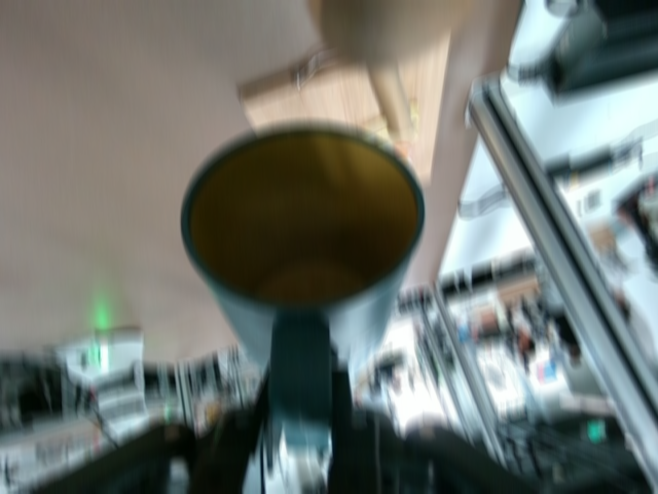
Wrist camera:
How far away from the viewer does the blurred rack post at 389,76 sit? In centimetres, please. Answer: 45.7 cm.
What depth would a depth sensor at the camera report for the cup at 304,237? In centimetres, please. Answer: 19.1 cm.
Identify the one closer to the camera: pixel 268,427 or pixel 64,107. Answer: Pixel 268,427.
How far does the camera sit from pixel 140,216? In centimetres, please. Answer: 60.3 cm.
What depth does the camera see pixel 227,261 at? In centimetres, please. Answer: 16.8 cm.
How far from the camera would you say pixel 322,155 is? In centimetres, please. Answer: 15.3 cm.
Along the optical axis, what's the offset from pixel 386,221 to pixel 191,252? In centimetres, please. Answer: -3.7 cm.
